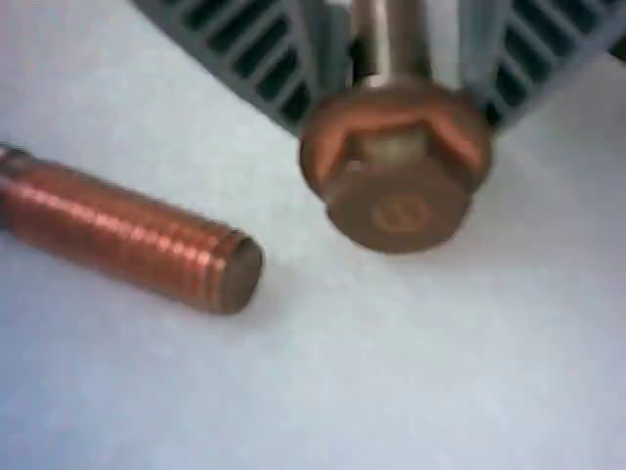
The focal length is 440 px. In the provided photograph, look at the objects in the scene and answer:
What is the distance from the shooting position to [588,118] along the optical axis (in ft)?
0.39

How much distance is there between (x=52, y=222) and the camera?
0.11 m

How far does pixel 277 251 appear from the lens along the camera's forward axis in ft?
0.43

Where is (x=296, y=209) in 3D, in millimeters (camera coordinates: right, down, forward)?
(-2, -6, 125)

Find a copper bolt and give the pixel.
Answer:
(396, 175)

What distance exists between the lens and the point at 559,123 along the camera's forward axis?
0.389ft

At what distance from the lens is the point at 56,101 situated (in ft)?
0.36

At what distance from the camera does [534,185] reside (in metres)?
0.13

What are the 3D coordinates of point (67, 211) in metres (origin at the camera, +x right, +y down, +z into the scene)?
(-0.057, -0.004, 0.108)

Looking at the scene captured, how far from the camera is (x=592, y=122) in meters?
0.12

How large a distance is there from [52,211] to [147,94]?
3.7 cm

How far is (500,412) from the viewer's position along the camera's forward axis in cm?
18.0

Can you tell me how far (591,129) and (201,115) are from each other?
0.339 ft
